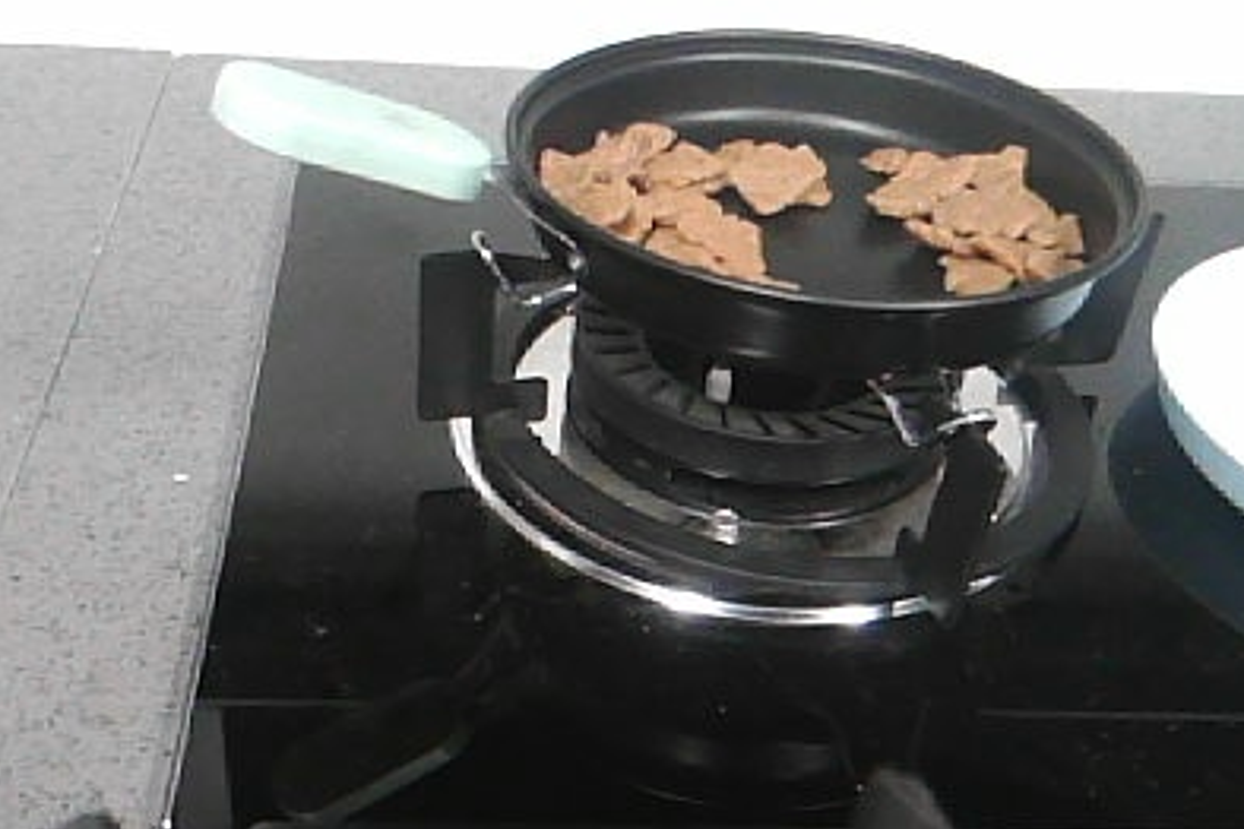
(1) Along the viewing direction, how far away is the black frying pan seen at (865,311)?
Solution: I'd estimate 34.2 cm.
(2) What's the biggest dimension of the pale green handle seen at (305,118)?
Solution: My estimate is 6.3 cm.
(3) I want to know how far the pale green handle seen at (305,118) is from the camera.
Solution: 33.4 cm from the camera.
